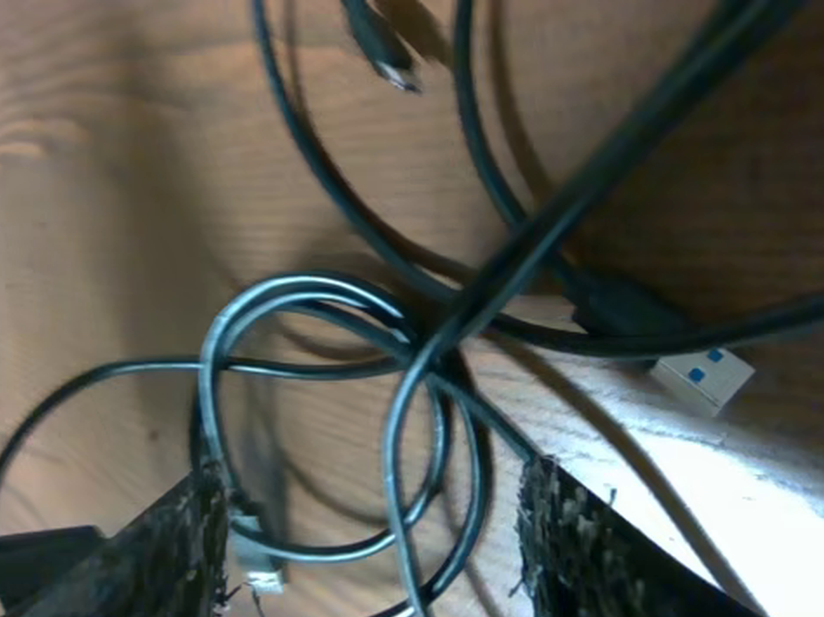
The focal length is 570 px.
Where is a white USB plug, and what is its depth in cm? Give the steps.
Pixel: (704, 376)
Edge pixels: (683, 398), (717, 350)
Size in the image = sqrt((717 - 683)**2 + (398 - 350)**2) = 59 px
Physical size ~ 1.1 cm
Distance = focal length * physical size / size in the image = 570 * 1.1 / 59 = 10.6 cm
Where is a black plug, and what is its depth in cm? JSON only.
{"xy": [385, 49], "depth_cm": 14.4}
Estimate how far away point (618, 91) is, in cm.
10.9
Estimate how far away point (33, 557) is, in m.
0.177
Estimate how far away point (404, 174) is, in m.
0.146
